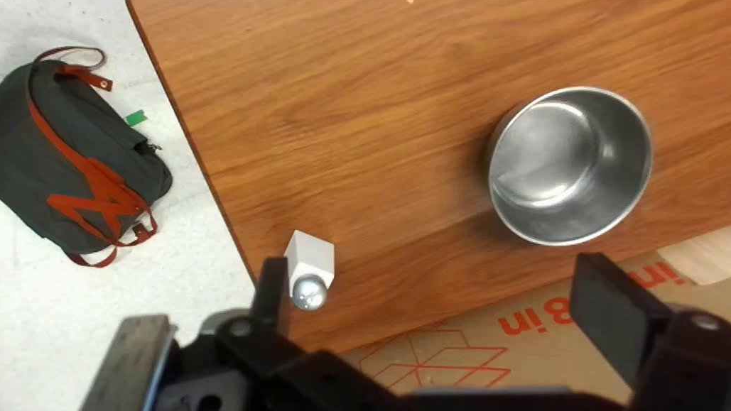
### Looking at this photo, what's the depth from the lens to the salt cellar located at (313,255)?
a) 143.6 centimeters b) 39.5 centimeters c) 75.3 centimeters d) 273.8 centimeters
b)

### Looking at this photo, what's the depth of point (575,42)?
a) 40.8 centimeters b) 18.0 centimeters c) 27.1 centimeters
a)

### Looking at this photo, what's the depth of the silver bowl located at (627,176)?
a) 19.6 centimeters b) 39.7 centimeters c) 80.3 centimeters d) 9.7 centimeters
b)

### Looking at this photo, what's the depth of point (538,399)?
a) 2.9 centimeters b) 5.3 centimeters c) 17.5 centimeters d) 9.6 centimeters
d)

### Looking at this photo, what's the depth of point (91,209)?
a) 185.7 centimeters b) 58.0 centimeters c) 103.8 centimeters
c)

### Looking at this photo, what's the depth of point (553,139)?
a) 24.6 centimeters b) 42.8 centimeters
b)

